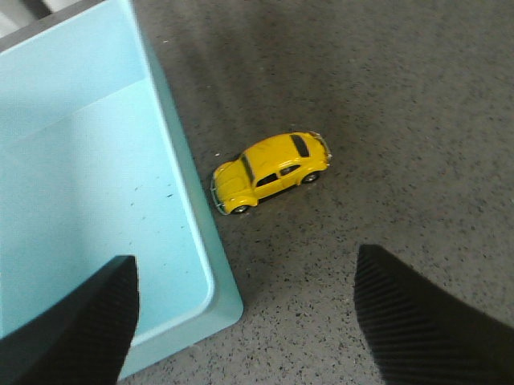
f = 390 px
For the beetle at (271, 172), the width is 4.7 cm.
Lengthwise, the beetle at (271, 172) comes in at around 11.5 cm.
